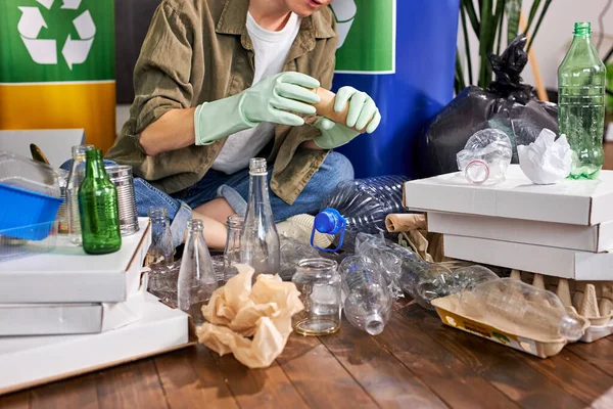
Input: The green rubber glove located at (257, 106) is how far from the camera?
(1) 1.44 m
(2) 0.90 m
(3) 2.31 m
Output: 3
Input: The crumpled plastic bottle located at (521, 309) is how far from the camera?
(1) 1.95 m
(2) 3.61 m
Output: 1
Input: Pixel (121, 16) is how far from the camera?
(1) 3.15 m
(2) 6.51 m
Output: 1
